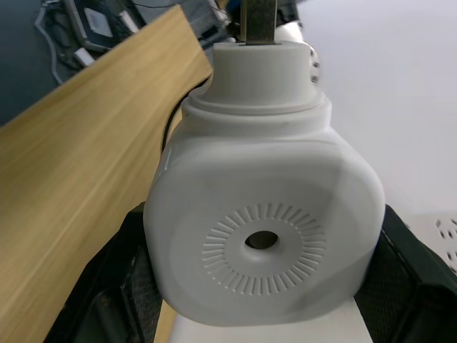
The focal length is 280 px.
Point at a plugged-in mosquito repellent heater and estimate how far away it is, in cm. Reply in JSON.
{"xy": [264, 209], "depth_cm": 6.4}
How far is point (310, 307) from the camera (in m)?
0.076
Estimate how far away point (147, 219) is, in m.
0.064
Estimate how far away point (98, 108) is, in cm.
31.3
